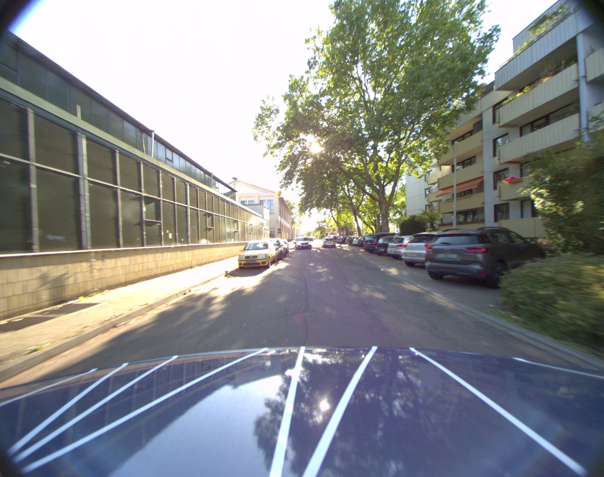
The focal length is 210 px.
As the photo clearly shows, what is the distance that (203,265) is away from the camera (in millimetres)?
11787

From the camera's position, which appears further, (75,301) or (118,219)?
(118,219)

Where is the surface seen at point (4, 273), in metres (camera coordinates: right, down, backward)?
(-5.67, 0.61, -4.03)

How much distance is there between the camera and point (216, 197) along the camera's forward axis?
1405 centimetres

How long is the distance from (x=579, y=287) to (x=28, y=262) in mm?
10349

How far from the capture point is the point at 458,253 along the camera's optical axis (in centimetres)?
595

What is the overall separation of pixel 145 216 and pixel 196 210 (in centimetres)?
388

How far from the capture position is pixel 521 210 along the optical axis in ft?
52.4

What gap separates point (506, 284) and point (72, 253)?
1029cm

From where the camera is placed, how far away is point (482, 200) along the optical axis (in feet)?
62.5

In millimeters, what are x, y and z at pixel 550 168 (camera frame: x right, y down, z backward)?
(10321, -3012, -8869)

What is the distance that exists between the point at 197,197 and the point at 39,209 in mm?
7035

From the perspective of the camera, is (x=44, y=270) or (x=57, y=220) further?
(x=57, y=220)

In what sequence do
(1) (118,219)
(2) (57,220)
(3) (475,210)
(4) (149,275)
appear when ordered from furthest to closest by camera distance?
(3) (475,210), (4) (149,275), (1) (118,219), (2) (57,220)

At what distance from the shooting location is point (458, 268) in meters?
5.91

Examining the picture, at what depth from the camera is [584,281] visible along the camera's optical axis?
365cm

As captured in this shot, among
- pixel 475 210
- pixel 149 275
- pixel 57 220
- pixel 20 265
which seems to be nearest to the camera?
pixel 20 265

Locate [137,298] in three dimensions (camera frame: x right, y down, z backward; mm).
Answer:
(-4575, 1602, -5866)

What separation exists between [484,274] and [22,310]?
10.5m

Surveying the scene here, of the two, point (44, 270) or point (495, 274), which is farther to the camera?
point (495, 274)

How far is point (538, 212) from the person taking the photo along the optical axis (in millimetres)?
9381

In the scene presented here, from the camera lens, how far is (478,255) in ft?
18.4

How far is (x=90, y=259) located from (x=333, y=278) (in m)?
7.59
